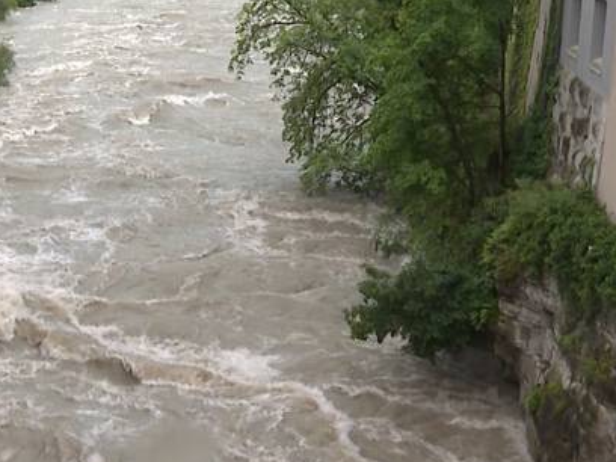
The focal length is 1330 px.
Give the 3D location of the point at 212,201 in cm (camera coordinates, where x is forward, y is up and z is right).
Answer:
(3168, 70, -229)

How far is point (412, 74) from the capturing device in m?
23.1

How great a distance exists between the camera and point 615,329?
16.5 meters

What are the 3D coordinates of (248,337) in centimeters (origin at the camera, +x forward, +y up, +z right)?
(2236, -178, -100)

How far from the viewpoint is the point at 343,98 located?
3220cm

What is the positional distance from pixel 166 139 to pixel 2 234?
39.5ft

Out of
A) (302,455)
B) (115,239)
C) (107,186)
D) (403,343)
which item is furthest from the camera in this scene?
(107,186)

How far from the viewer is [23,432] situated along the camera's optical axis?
1779 centimetres

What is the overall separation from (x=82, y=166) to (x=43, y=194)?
3302 millimetres

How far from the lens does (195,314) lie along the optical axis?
76.8 feet

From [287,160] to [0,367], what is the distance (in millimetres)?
14707

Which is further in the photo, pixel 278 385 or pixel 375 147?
pixel 375 147

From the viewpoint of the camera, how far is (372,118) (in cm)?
2650

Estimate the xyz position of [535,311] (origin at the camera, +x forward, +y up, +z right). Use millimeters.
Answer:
(18989, -1124, 3161)

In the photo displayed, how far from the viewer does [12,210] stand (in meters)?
30.2

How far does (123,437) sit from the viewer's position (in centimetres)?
1786

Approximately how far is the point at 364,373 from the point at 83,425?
4.70m

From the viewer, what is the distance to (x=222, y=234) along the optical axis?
1130 inches

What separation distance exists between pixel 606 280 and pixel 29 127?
2678 cm

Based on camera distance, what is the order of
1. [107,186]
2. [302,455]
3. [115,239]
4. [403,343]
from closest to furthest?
1. [302,455]
2. [403,343]
3. [115,239]
4. [107,186]

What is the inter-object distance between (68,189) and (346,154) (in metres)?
6.96

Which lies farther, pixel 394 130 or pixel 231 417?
pixel 394 130
